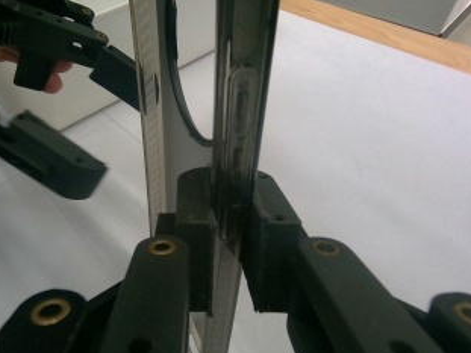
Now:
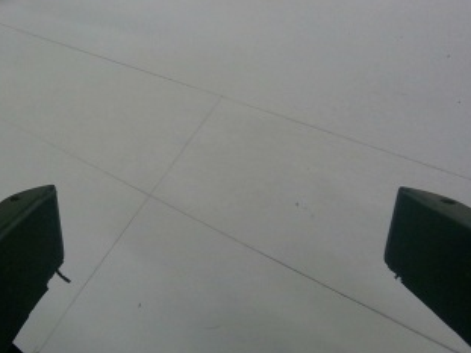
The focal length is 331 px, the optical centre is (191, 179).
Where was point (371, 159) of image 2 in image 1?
out of view
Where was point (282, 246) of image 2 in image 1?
out of view
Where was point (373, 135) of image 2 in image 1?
out of view
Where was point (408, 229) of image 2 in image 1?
on the gripper
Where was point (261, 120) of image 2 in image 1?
out of view
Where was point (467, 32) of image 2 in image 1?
out of view
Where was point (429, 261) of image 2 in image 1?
on the gripper
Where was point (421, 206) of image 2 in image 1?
on the gripper
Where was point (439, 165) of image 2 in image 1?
out of view
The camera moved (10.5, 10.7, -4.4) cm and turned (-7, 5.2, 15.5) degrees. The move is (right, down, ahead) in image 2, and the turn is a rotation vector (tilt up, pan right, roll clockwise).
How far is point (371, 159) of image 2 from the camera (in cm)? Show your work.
In image 1: out of view, so can't triangulate
Depth ≈ 19.8 cm
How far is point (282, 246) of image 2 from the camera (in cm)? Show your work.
In image 1: out of view, so can't triangulate
Depth ≈ 18.1 cm
